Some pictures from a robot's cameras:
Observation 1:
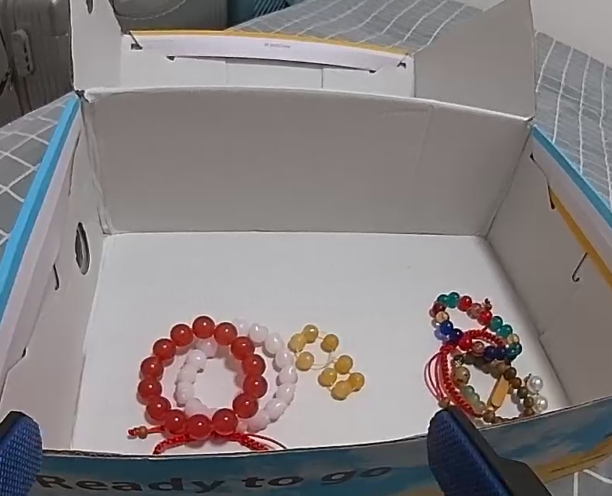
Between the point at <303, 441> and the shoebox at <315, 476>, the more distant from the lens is the point at <303, 441>.
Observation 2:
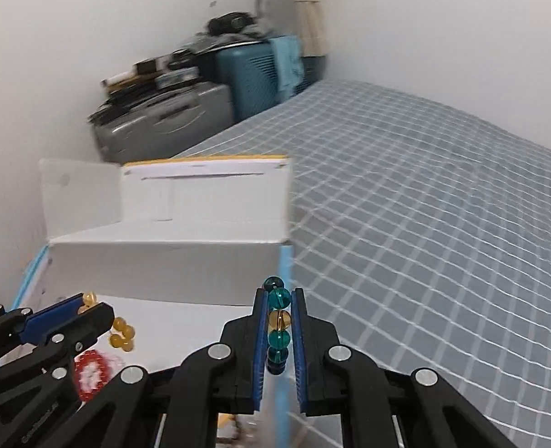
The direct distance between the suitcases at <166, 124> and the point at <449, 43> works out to 40.0 inches.
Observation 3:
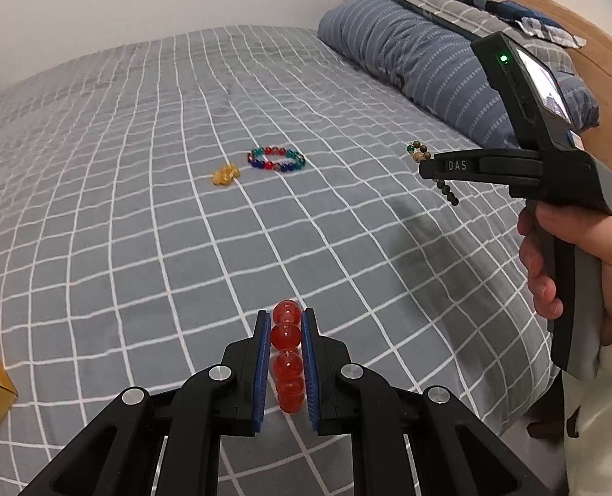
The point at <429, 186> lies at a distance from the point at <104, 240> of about 16.0 inches.
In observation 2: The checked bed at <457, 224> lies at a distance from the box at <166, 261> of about 20.6 inches.
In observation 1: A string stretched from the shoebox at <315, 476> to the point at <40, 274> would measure 5.7 inches.
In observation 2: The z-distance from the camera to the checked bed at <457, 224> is 18.8 inches.
